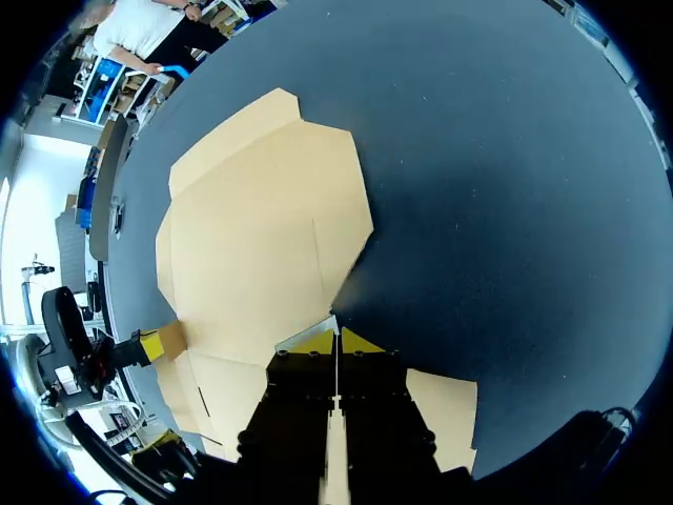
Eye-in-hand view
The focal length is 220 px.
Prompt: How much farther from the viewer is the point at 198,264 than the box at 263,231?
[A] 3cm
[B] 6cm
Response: [A] 3cm

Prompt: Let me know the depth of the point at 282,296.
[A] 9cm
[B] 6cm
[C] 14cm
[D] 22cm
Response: [C] 14cm

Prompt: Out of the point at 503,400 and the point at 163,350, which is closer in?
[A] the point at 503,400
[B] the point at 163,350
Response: [A] the point at 503,400

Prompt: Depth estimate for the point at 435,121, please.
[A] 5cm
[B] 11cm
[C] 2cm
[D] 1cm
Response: [B] 11cm

